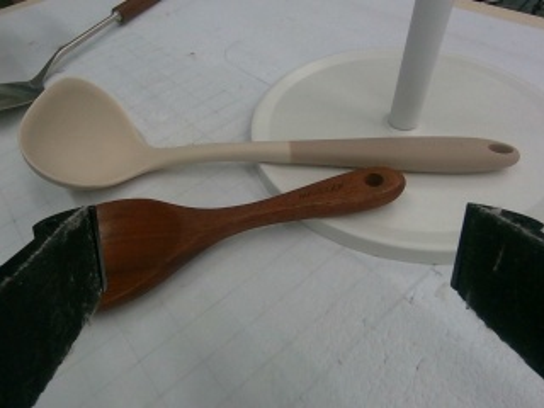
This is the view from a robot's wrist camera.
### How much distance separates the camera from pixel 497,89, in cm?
28.2cm.

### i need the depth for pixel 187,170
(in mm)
254mm.

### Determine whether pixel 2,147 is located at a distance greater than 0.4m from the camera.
No.

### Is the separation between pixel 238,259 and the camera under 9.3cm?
No.

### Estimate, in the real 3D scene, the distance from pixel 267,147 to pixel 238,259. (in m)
0.073m.

